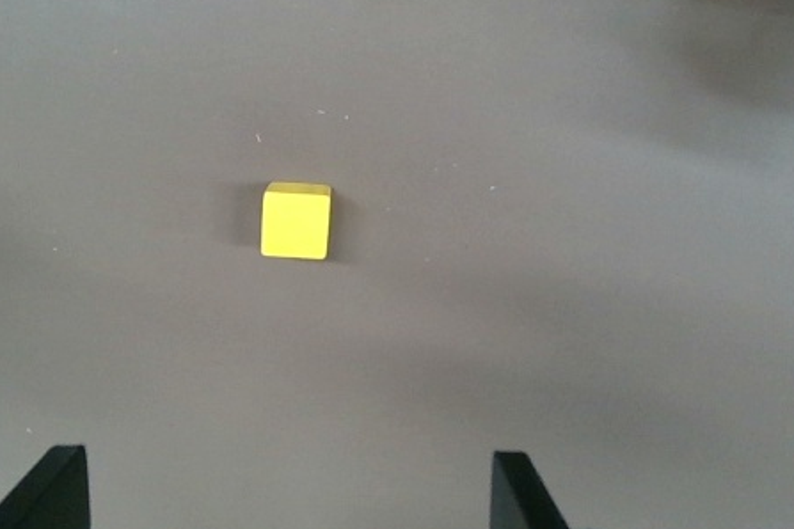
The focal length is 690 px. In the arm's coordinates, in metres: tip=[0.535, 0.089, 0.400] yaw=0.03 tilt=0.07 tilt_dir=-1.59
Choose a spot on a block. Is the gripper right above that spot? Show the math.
Block: at (297, 221)
Going straight down, the gripper lands at: (324, 208)
Error right in the picture ≈ -0.020 m
Error up in the picture ≈ -0.010 m
Picture right, in the arm's axes = (cos(yaw), sin(yaw)) = (cos(0.03), sin(0.03)) = (1.000, 0.030)
Picture up, in the arm's axes = (-sin(yaw), cos(yaw)) = (-0.030, 1.000)
Move = error right × picture right + error up × picture up = -0.020 × (1.000, 0.030) + (-0.010) × (-0.030, 1.000) = (-0.020, -0.011) m
Goal = tip + move = (0.535, 0.089) + (-0.020, -0.011) = (0.515, 0.078) m
Length of the move = √((-0.020)² + (-0.011)²) = 0.023 m
Lined up (within 0.02 m)? 0.023 ≥ 0.02, so no
